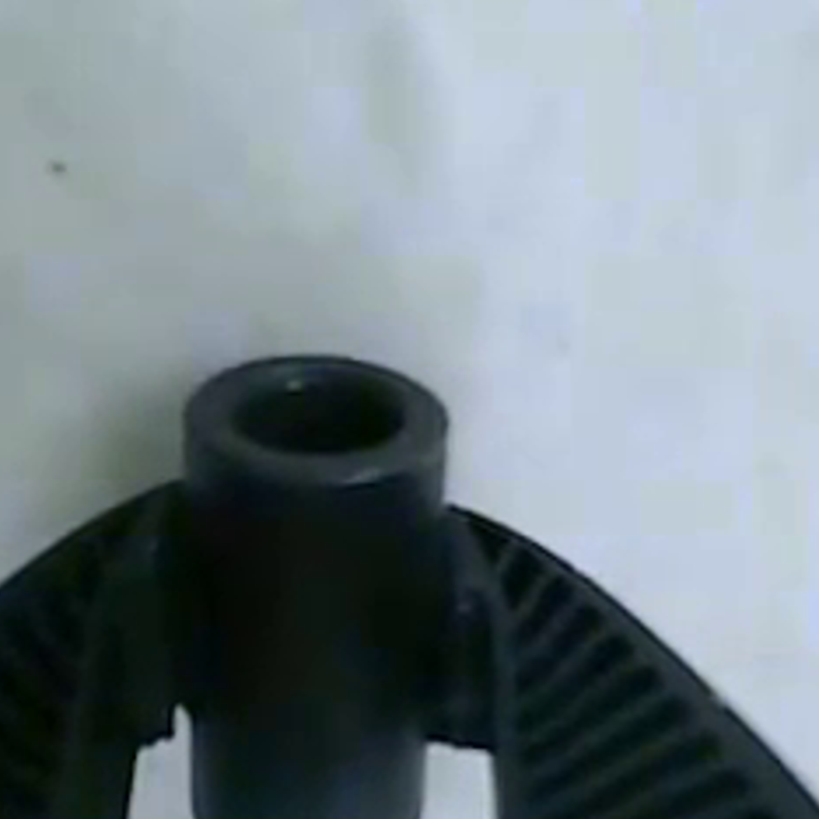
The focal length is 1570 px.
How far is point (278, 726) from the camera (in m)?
0.120
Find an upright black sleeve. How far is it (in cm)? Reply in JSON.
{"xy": [316, 596], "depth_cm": 11.5}
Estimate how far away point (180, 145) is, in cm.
12.0
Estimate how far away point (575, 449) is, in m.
0.130
